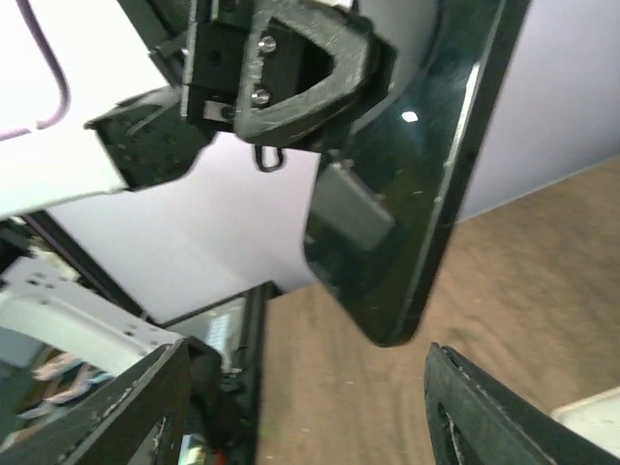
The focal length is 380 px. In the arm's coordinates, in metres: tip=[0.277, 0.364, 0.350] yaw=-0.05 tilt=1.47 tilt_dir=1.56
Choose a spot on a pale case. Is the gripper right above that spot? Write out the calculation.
Pale case: at (591, 418)
Spot straight below the gripper: below the image
Gap right in the image ≈ 0.135 m
Gap up in the image ≈ 0.142 m
Image right, in the arm's axes = (cos(yaw), sin(yaw)) = (cos(-0.05), sin(-0.05)) = (0.999, -0.050)
Image up, in the arm's axes = (-sin(yaw), cos(yaw)) = (0.050, 0.999)
Move = gap right × image right + gap up × image up = 0.135 × (0.999, -0.050) + 0.142 × (0.050, 0.999) = (0.142, 0.135) m
Goal = tip + move = (0.277, 0.364) + (0.142, 0.135) = (0.419, 0.499) m
Length of the move = √(0.142² + 0.135²) = 0.196 m
Lined up (within 0.02 m)? 0.196 ≥ 0.02, so no
